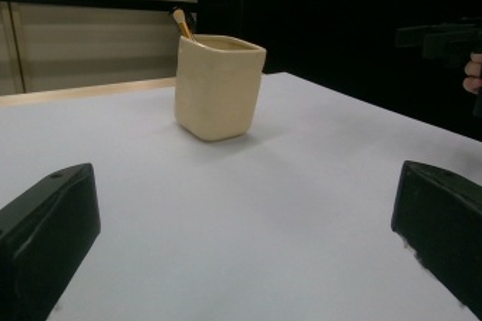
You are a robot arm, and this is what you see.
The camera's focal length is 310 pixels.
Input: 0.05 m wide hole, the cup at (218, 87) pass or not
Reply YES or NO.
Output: NO
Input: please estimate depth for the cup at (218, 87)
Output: About 33.2 cm.
